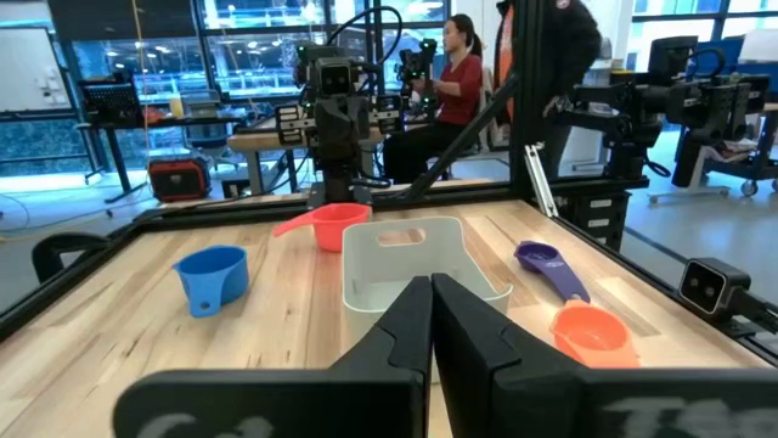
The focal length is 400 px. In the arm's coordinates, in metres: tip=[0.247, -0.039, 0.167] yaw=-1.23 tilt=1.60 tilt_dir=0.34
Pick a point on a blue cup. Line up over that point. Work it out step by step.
Blue cup: pixel (212, 274)
Spot straight below the gripper: below the picture
Gap right in the picture ≈ -0.217 m
Gap up in the picture ≈ 0.294 m
Picture right, in the arm's axes = (cos(yaw), sin(yaw)) = (cos(-1.23), sin(-1.23)) = (0.334, -0.942)
Picture up, in the arm's axes = (-sin(yaw), cos(yaw)) = (0.942, 0.334)
Move = gap right × picture right + gap up × picture up = -0.217 × (0.334, -0.942) + 0.294 × (0.942, 0.334) = (0.204, 0.303) m
New position = tip + move = (0.247, -0.039) + (0.204, 0.303) = (0.451, 0.264) m
Distance to move = √(0.204² + 0.303²) = 0.365 m
Lined up to begin with (within 0.02 m)? 0.365 ≥ 0.02, so no
